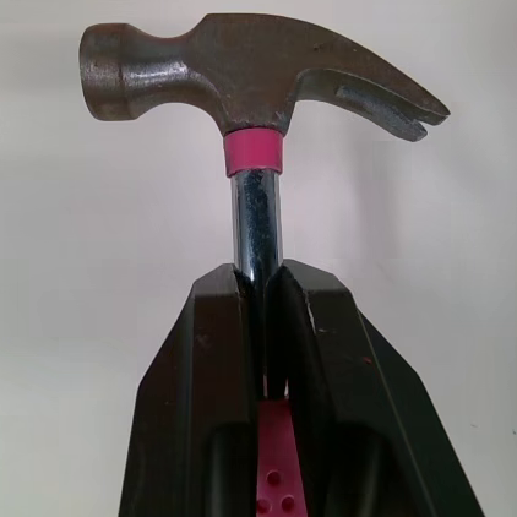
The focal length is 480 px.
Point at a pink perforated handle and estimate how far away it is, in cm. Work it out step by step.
Location: (249, 147)
Endpoints: (226, 152), (282, 149)
Span in pixels = sqrt((282 - 226)^2 + (152 - 149)^2) = 56 px
Physical span ≈ 1.2 cm
Distance from the camera = focal length * physical span / span in pixels = 480 * 1.2 / 56 = 10.3 cm
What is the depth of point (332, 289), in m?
0.078
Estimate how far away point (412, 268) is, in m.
0.160
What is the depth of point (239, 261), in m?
0.098
